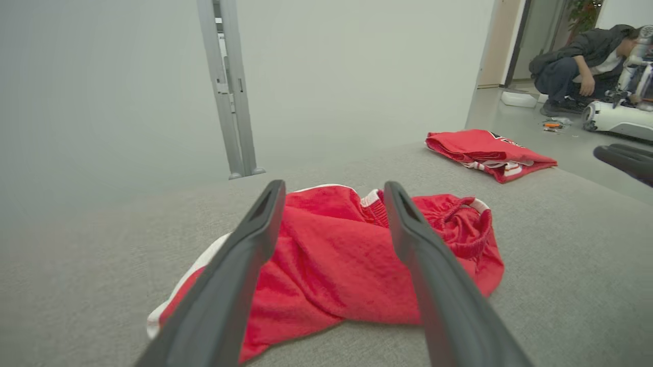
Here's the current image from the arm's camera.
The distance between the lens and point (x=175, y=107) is 60.8 cm.
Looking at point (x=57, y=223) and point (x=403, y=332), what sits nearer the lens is point (x=403, y=332).
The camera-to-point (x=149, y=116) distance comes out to 59.1 cm.
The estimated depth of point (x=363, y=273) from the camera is 20.2 cm.
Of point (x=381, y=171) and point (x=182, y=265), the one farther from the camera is point (x=381, y=171).
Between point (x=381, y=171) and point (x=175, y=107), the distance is 52.4 cm.
